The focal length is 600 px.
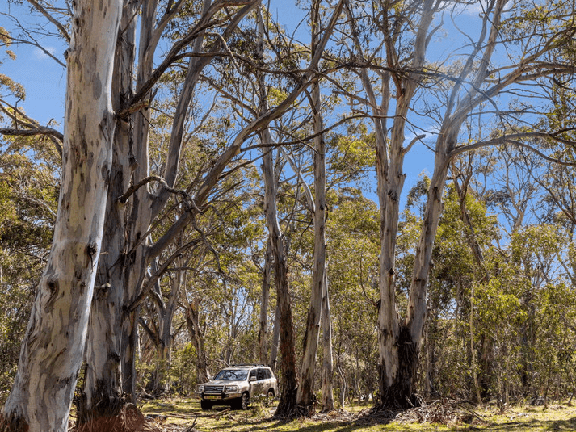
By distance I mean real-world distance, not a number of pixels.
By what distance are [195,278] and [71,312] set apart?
20.1 meters

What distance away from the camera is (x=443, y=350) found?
22.2m

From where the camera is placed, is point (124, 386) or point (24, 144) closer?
point (124, 386)

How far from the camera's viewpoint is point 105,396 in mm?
7564

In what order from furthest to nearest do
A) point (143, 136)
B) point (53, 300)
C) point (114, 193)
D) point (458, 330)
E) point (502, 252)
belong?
point (502, 252) > point (458, 330) > point (143, 136) > point (114, 193) > point (53, 300)

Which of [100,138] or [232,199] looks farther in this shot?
[232,199]

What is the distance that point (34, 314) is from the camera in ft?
16.0

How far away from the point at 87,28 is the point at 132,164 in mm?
3055

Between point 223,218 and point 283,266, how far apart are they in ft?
19.8

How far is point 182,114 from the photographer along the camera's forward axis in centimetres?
933

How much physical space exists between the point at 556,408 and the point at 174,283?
13427mm

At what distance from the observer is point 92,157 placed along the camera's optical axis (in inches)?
200

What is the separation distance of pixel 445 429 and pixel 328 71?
8.00m

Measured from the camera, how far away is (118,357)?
7662mm

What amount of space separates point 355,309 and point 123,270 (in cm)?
1280

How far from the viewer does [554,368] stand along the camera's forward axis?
1448cm

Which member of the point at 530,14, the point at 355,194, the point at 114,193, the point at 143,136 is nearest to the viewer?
the point at 114,193

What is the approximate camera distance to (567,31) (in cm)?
1007

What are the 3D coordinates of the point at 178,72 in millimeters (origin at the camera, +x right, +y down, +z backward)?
(-2448, -3218, -13506)

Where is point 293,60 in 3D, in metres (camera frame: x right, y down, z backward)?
(0.11, -2.76, -10.66)

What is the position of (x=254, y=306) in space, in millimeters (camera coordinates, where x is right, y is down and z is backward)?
(-1783, 4949, -32588)

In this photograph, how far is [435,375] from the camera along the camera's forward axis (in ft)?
72.6

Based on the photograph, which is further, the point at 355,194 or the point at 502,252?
the point at 355,194
